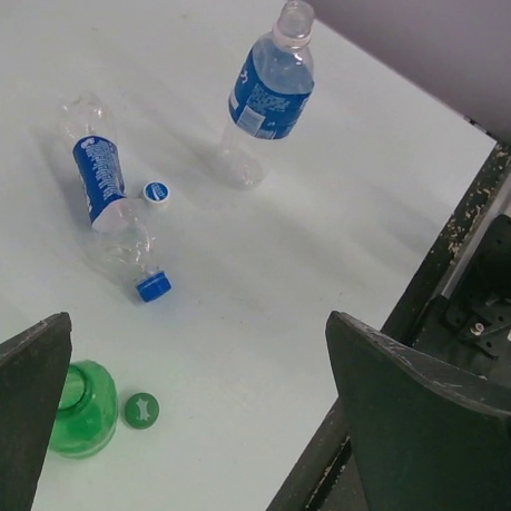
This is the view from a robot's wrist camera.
Query: If one arm comes in from the left edge of the photo and another from the right, which arm is nearer to the green bottle seen at [87, 411], left or right?
Result: left
Query: If the arm drove the camera straight at either of the green bottle seen at [87, 411] or the green cap seen at [141, 409] at the same speed, which would leave more time to stop before impact?
Result: the green cap
Query: Would the green cap seen at [141, 409] be left of centre in a horizontally flipped copy of this image?
Result: no
Query: Suppose a radar at the camera lens pinged once. Would the echo off the green bottle seen at [87, 411] arrive before the echo off the green cap seen at [141, 409]?
Result: yes
